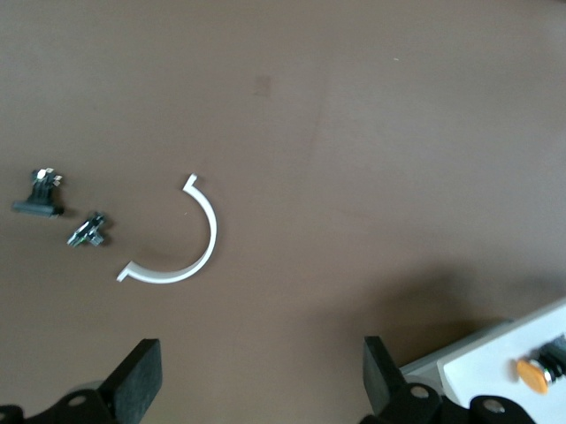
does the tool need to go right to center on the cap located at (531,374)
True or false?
True.
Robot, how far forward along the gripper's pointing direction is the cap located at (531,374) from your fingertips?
9.1 in.
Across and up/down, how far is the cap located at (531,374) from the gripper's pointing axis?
Right by 11.9 in and down by 5.8 in.
